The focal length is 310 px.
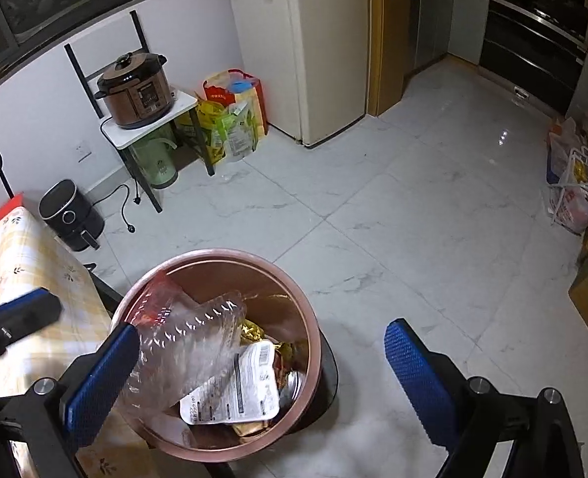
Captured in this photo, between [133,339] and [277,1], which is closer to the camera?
[133,339]

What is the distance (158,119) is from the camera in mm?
1057

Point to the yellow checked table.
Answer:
(14, 272)

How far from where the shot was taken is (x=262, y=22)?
1084mm

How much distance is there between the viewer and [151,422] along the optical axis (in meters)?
0.28

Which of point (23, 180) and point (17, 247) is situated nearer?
point (17, 247)

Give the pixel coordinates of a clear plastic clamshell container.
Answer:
[187, 347]

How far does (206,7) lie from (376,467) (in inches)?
81.77

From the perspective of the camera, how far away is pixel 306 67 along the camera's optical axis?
44.56 inches

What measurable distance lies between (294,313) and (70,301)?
0.35m

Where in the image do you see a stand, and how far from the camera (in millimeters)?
[131,134], 1023 millimeters

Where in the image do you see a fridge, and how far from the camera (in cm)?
[326, 30], 106.0 cm

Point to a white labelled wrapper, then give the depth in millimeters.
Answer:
(237,396), 359 millimeters

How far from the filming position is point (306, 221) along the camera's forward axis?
127.3 centimetres

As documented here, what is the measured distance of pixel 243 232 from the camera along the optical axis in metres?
1.26

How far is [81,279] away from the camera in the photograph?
475 mm

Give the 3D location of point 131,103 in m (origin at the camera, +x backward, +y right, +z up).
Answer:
(-0.934, -0.593, 0.510)

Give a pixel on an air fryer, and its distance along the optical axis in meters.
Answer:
(71, 215), 1.104 meters

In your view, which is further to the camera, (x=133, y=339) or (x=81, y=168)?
(x=81, y=168)

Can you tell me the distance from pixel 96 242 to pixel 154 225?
0.33m

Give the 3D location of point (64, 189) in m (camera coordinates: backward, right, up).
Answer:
(-1.131, -1.080, 0.237)

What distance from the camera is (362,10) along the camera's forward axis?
1103mm

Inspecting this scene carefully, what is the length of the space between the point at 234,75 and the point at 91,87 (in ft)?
2.55
